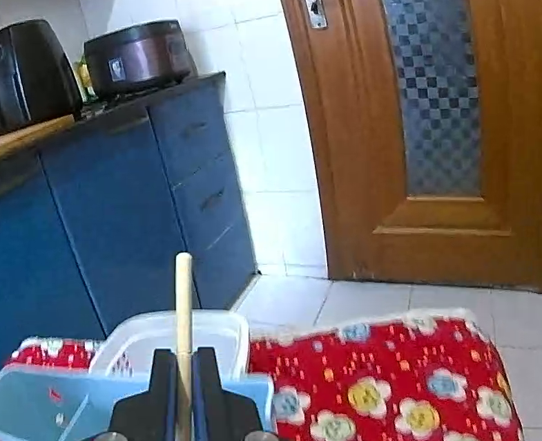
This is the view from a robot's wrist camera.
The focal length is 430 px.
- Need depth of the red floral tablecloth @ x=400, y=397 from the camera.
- 0.346 meters
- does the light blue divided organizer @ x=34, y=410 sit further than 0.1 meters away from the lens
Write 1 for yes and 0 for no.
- 1
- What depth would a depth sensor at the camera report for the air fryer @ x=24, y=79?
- 0.861 meters
